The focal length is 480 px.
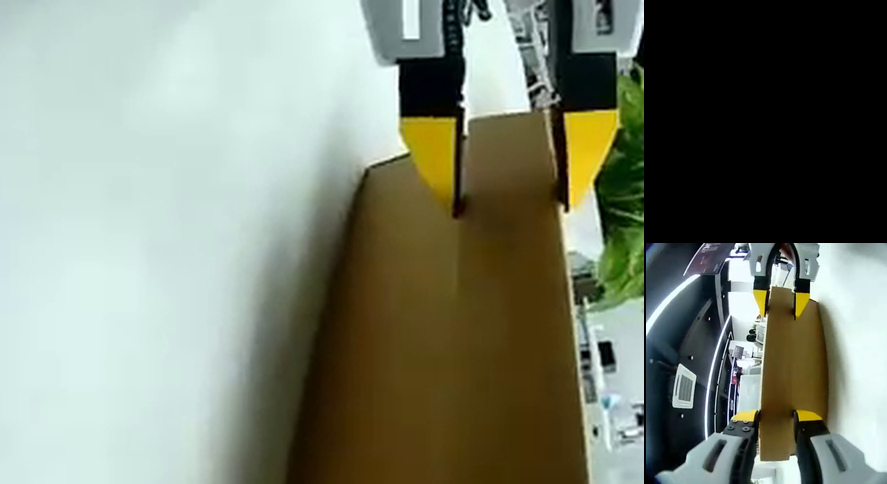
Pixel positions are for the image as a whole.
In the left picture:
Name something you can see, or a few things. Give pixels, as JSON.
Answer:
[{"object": "white desk", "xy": [35, 374]}]

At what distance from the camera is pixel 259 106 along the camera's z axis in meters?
0.208

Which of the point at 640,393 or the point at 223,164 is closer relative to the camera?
the point at 223,164

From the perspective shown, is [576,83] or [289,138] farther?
[289,138]

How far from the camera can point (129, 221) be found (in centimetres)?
13.9

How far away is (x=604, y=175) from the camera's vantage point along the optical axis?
550 mm

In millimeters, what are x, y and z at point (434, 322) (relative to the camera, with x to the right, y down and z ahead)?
(38, 27, 160)

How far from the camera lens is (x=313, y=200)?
0.231 metres

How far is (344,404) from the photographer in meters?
0.160

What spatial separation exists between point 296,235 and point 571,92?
12.5 cm

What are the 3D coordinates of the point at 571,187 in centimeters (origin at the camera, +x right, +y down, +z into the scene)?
(9.7, -2.6, 17.5)

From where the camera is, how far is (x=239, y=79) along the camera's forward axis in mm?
198

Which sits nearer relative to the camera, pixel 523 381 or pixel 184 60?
pixel 523 381

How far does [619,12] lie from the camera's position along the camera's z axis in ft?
0.446

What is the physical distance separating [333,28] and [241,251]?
17.3 cm

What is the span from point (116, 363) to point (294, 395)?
0.268 ft

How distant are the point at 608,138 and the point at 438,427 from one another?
0.408ft

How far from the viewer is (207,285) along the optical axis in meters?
0.161
